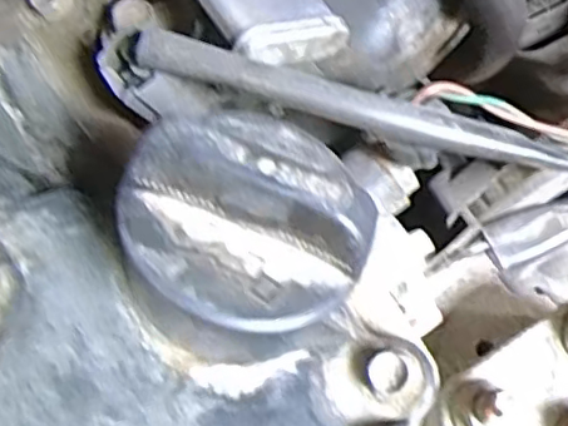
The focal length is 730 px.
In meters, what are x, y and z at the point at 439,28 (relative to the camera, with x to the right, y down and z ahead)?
(0.049, -0.058, 0.228)

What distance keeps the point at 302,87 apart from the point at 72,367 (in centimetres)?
8.3

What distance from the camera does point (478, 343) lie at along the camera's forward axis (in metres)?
0.26

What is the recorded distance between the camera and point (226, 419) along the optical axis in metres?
0.14

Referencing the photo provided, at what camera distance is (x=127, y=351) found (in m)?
0.14

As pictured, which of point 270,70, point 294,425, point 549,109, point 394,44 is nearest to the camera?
point 294,425

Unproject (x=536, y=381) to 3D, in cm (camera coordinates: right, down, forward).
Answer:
(7.6, 5.1, 21.8)

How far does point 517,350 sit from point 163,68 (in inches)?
5.30

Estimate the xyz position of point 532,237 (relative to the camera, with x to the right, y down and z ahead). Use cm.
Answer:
(6.7, 0.7, 19.7)

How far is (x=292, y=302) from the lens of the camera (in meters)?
0.13

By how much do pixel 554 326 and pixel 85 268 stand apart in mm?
147

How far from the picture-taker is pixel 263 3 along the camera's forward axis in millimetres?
191

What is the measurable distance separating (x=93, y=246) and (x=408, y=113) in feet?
0.27

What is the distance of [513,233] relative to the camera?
19.7 centimetres

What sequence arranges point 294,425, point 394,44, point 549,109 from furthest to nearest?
point 549,109 → point 394,44 → point 294,425

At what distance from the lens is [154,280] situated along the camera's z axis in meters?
0.12

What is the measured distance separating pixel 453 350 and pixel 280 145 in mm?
141

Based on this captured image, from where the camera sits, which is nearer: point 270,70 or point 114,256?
point 114,256

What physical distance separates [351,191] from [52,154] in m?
0.09

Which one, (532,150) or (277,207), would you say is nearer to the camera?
(277,207)

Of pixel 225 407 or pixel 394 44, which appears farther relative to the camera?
pixel 394 44

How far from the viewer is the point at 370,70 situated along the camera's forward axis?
0.22 meters

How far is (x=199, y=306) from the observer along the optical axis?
4.90 inches
